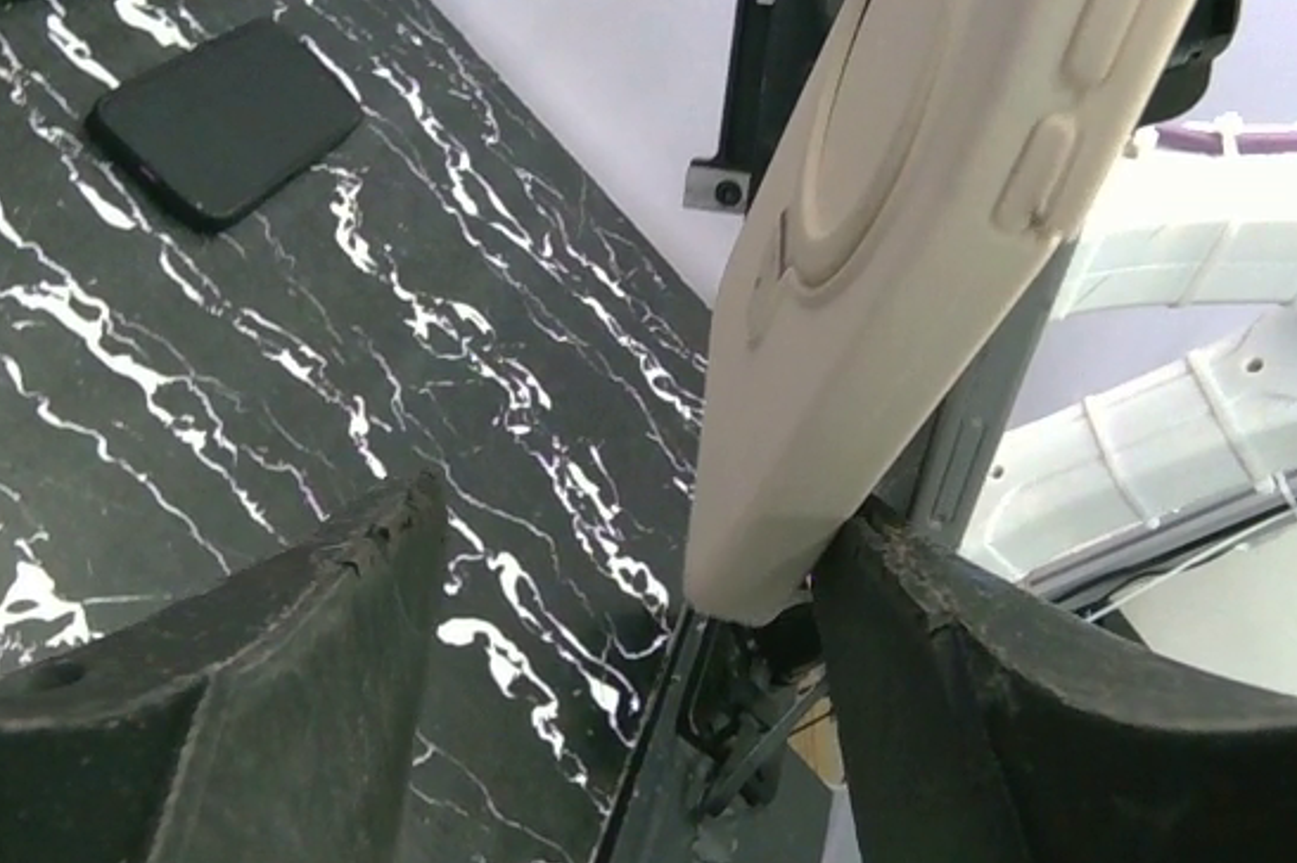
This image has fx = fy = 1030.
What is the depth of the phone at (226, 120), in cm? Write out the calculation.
True size ≈ 8.1 cm
Edges: (178, 57), (278, 189)
Size in the image = √((278 − 178)² + (189 − 57)²) = 166 px
Depth = focal length × true size / size in the image = 1030 × 8.1 / 166 = 50.3 cm
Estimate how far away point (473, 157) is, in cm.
64.5
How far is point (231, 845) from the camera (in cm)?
7.2
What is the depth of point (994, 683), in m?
0.073
